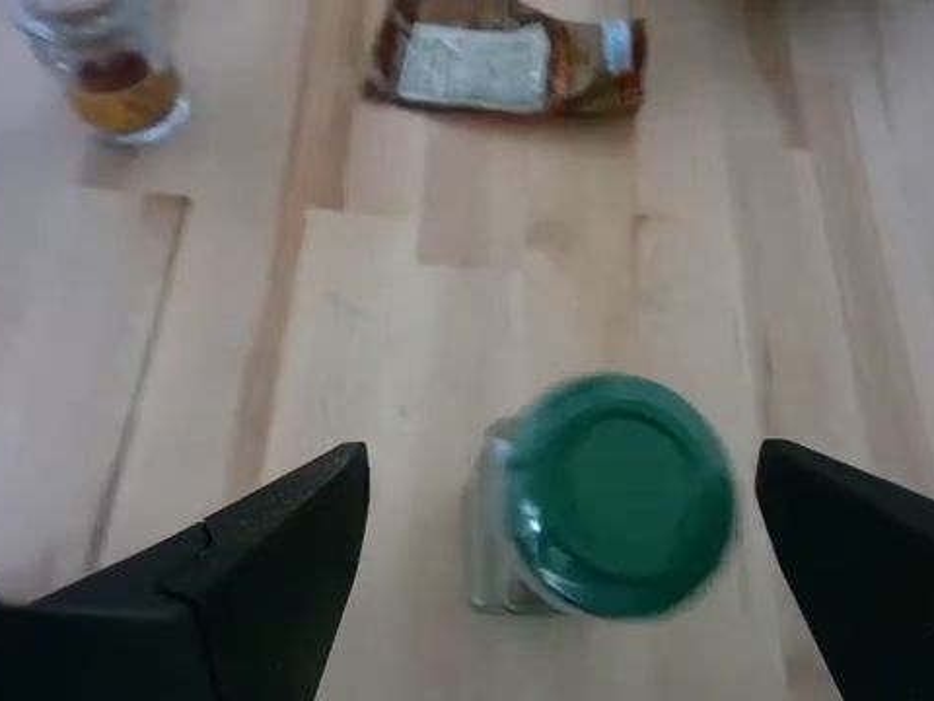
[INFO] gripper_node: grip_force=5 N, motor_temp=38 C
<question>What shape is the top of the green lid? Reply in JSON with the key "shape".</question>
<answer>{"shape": "round"}</answer>
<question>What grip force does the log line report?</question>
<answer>5 N</answer>
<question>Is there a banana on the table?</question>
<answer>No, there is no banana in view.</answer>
<question>What is the depth value of the green lid at pixel (x=629, y=497)?</question>
<answer>11.2 cm</answer>
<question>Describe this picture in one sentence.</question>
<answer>Two dark gripper fingers are on either side of a clear container with a green lid on a wooden surface, with a brown wrapper and a small glass container further back.</answer>
